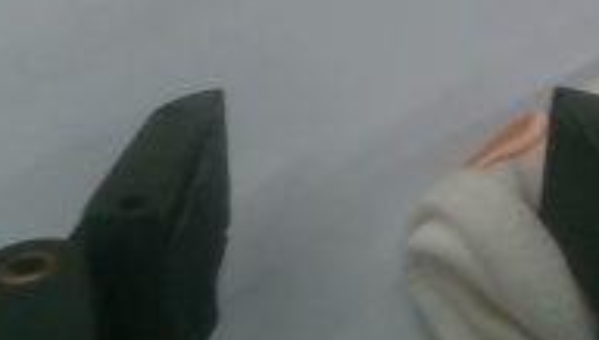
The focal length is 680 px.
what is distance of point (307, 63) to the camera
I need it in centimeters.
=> About 14.0 centimeters.
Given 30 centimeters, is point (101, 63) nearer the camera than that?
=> Yes.
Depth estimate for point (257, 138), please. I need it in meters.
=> The depth is 0.131 meters.
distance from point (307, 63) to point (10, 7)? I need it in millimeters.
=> Roughly 65 millimeters.
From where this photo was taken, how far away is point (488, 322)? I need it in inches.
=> It's about 3.3 inches away.
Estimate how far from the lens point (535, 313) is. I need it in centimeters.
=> Around 8.0 centimeters.
